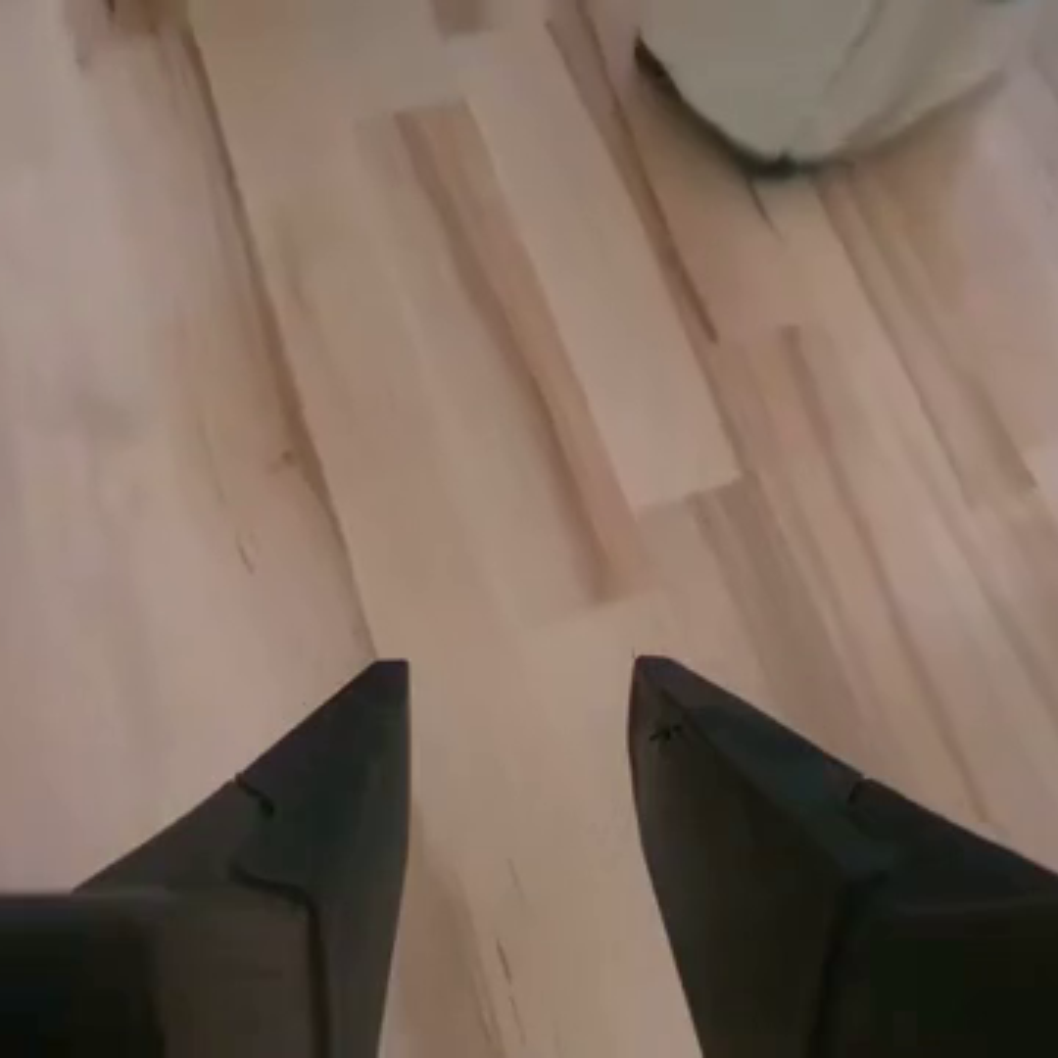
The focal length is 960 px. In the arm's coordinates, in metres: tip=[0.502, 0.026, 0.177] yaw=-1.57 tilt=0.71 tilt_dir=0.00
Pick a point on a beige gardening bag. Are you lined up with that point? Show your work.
Beige gardening bag: at (809, 74)
Going straight down, the gripper lands at: (475, 807)
Error right in the picture ~ 0.100 m
Error up in the picture ~ 0.209 m
Picture right, in the arm's axes = (cos(yaw), sin(yaw)) = (cos(-1.57), sin(-1.57)) = (0.001, -1.000)
Picture up, in the arm's axes = (-sin(yaw), cos(yaw)) = (1.000, 0.001)
Move = error right * picture right + error up * picture up = 0.100 * (0.001, -1.000) + 0.209 * (1.000, 0.001) = (0.209, -0.100) m
New position = tip + move = (0.502, 0.026) + (0.209, -0.100) = (0.711, -0.074) m
Distance to move = sqrt(0.209**2 + (-0.100)**2) = 0.232 m
Lined up (within 0.02 m)? 0.232 >= 0.02, so no
